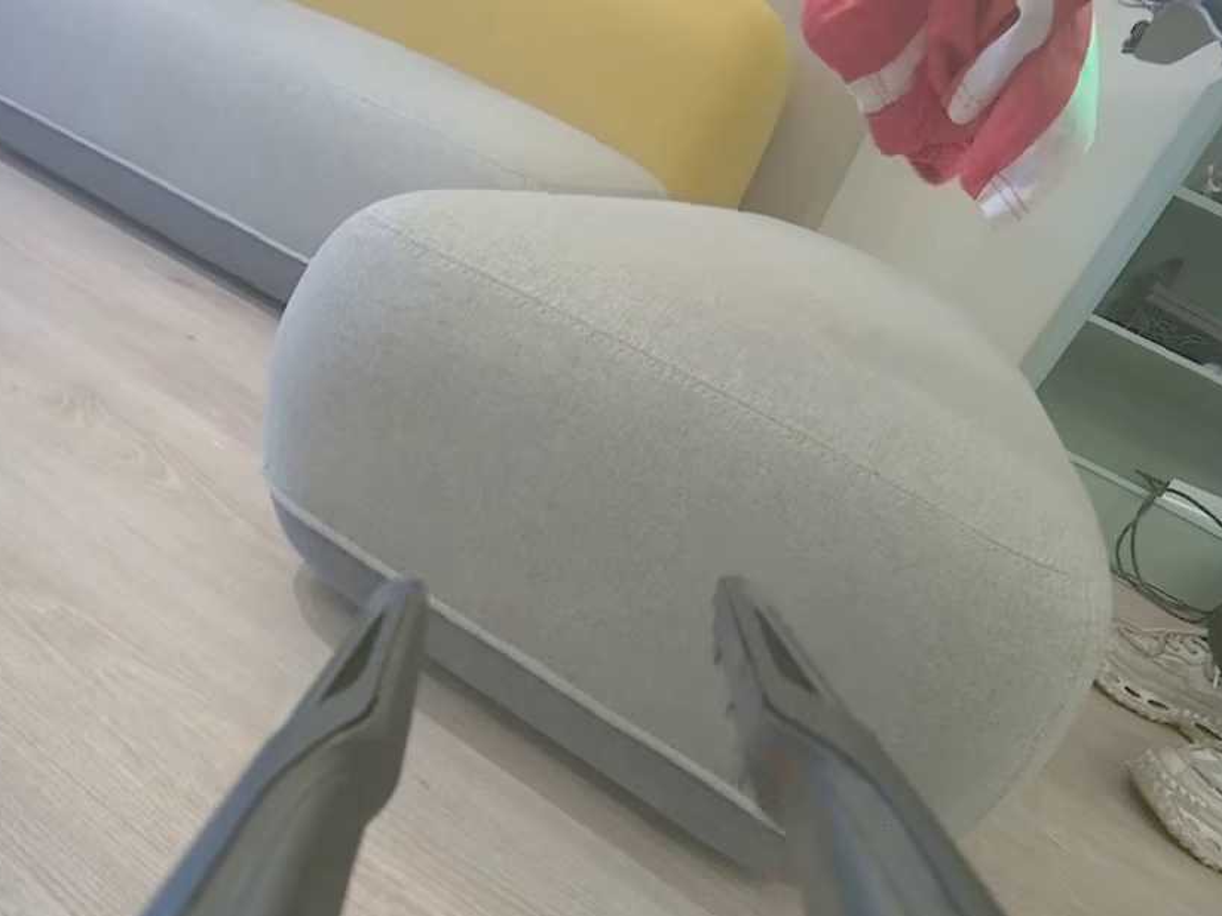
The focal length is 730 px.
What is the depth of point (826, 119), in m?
1.474
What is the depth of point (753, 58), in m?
1.275
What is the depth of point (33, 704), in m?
0.487
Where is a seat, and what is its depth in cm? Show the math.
Pixel: (686, 416)
Edges: (329, 240), (1061, 737)
Size in the image = sqrt((1061 - 329)^2 + (737 - 240)^2) = 885 px
Real size ≈ 57.0 cm
Distance from the camera = focal length * real size / size in the image = 730 * 57.0 / 885 = 47.0 cm
